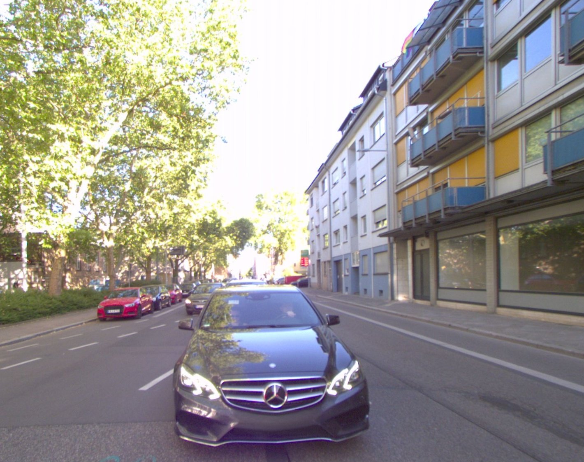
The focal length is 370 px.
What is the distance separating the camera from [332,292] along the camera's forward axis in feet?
117

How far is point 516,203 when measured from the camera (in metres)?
12.1

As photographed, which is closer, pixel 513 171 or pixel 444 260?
pixel 513 171

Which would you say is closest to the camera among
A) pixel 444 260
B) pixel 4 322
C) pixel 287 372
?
pixel 287 372

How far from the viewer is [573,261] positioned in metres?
18.7

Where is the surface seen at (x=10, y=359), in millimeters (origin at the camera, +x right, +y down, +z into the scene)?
(-6708, 3019, 7705)

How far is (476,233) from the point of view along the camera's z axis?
15.2 meters

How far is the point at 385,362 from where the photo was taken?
7443mm

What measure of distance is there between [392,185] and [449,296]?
8.04m

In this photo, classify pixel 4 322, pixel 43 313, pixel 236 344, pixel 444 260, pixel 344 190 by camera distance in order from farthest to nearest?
pixel 344 190
pixel 444 260
pixel 43 313
pixel 4 322
pixel 236 344

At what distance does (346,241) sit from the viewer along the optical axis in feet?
109

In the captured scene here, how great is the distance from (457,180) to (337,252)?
19.5 m

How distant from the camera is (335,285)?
1442 inches

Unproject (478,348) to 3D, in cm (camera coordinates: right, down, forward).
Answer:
(429, 281, 922)

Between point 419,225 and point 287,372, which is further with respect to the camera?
point 419,225

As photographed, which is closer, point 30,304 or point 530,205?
point 530,205

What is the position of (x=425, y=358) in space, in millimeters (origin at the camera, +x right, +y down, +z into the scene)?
(2654, 2652, 7855)

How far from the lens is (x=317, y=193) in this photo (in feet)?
150

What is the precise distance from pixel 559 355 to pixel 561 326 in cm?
361

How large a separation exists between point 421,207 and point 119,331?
12643mm

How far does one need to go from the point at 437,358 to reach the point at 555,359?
228 cm

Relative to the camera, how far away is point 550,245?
735 inches

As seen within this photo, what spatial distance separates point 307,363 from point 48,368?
6.12 metres
